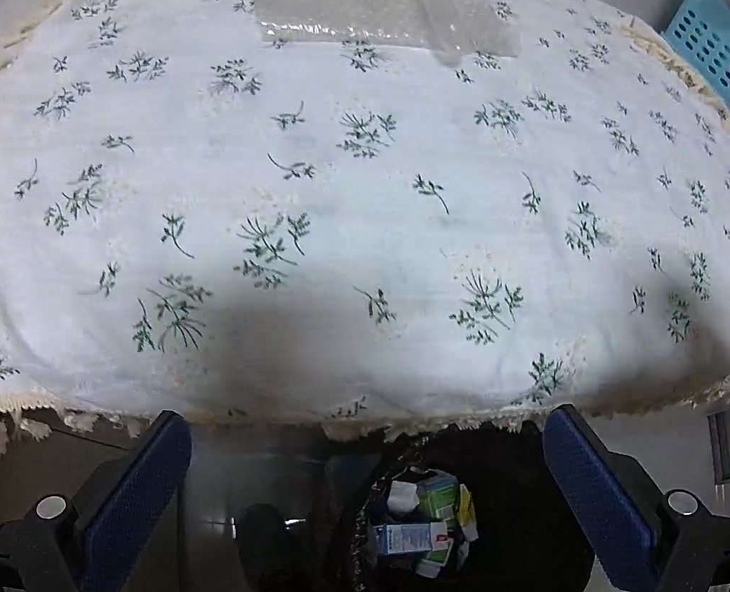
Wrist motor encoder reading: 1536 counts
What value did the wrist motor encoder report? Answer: 1536 counts
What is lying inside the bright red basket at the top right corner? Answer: The basket-like object at the top right is light blue, not red, and its contents can't be seen.
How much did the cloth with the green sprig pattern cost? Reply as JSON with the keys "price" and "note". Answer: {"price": null, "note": "The photo can't show what the cloth cost."}
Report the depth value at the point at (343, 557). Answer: It's 350 millimeters away.
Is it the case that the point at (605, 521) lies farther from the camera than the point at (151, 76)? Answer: no
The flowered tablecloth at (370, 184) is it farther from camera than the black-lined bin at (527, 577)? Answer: no
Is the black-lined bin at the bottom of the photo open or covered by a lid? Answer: The bin is open, with its contents visible from above.
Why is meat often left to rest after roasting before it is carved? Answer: Resting helps the meat hold on to its juices when it is cut.
